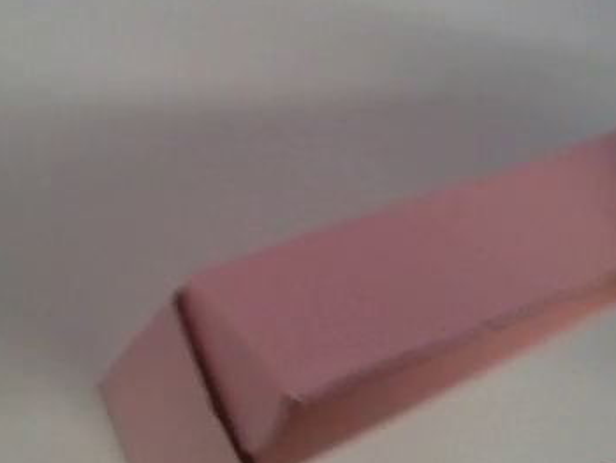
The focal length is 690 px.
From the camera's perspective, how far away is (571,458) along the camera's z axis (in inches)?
11.52

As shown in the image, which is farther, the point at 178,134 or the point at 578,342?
the point at 578,342

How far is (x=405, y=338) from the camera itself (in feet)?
0.42

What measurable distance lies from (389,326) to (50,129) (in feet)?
0.49

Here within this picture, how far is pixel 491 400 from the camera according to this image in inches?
11.07

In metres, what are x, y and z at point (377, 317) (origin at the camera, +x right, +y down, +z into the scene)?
(0.013, 0.016, 0.129)

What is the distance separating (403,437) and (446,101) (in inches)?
5.74

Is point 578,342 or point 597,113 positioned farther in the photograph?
point 597,113

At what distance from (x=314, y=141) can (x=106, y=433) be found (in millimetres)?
134

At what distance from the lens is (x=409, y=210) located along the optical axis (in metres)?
0.15

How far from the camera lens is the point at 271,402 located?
0.380 feet

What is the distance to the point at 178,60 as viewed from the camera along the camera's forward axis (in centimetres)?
25.5

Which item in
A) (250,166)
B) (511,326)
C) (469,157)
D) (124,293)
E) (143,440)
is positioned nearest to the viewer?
(511,326)

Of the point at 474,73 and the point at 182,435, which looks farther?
the point at 474,73

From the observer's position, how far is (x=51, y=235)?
0.714 ft

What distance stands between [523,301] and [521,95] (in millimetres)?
215

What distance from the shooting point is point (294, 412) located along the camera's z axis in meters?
0.12

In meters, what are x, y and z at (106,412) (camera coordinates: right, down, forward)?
(-0.064, 0.057, 0.212)

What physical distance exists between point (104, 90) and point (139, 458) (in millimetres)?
125

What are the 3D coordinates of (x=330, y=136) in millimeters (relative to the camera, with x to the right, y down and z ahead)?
(8, -38, 278)

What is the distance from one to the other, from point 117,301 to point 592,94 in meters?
0.26

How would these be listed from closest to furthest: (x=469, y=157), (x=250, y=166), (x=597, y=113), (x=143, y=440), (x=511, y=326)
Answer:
1. (x=511, y=326)
2. (x=143, y=440)
3. (x=250, y=166)
4. (x=469, y=157)
5. (x=597, y=113)

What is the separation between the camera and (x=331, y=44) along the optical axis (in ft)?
0.95
